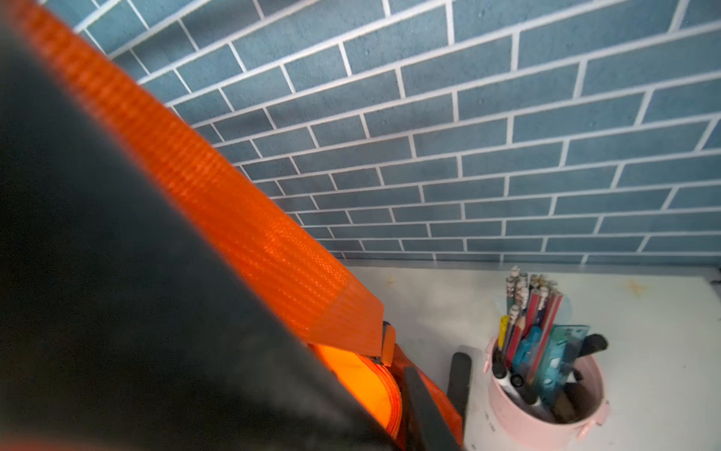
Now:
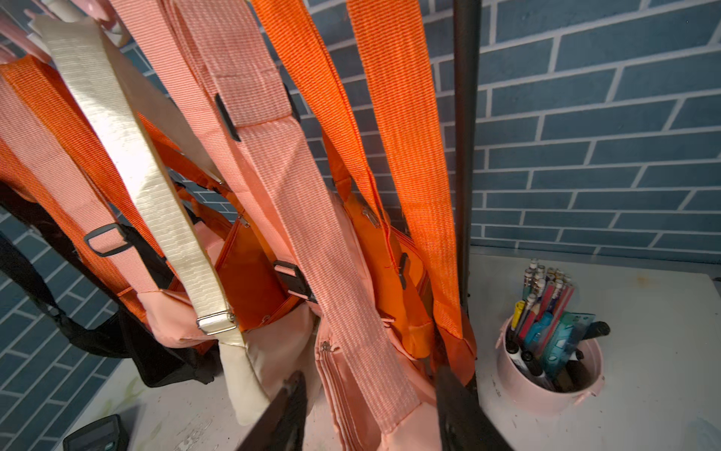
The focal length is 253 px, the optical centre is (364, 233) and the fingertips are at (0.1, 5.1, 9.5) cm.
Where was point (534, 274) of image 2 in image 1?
[516, 283]
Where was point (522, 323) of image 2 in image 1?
[508, 342]
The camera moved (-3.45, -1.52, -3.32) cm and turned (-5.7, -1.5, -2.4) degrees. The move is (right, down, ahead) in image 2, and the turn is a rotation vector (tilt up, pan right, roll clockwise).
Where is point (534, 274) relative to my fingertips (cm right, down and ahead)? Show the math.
In image 1: (516, 283)
Lens distortion: small
With the camera's turn undone = (516, 283) rotated by (5.7, 1.5, 2.4) degrees = (521, 264)
Disparity in x = 521 - 534 = -13 px
Pixels from centre = 521 - 364 = 157 px
Depth = (focal length × move right - pixels from centre × move ahead) / disparity = (253 × (-3.45) - 157 × (-3.32)) / (-13) = (-872.85 - (-521.24)) / (-13) = -351.61 / (-13) = 27.0 cm
Right of the camera ≈ 18.2 cm
Down from the camera ≈ 4.1 cm
Offset = (right, down, depth) - fingertips = (18.2, 4.1, 27.0) - (0.1, 5.1, 9.5) = (18.1, -1.0, 17.5) cm
Between the fingers? no
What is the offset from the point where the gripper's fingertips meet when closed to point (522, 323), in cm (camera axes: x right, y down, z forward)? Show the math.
In image 1: (508, 342)
Lens distortion: small, but non-square pixels can throw off triangulation
Depth ≈ 29.0 cm
Right of the camera ≈ 18.1 cm
Down from the camera ≈ 9.6 cm
Offset = (right, down, depth) - fingertips = (18.1, 9.6, 29.0) - (0.1, 5.1, 9.5) = (18.0, 4.5, 19.5) cm
Between the fingers? no
